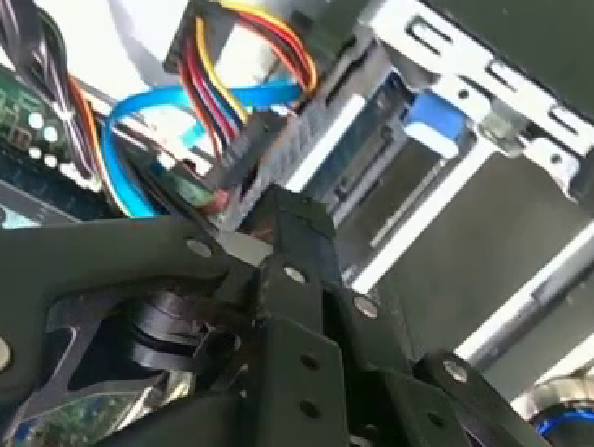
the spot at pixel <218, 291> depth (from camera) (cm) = 11.3
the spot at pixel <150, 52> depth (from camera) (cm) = 33.8
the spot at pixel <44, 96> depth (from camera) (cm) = 27.4
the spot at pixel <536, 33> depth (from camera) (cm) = 16.4
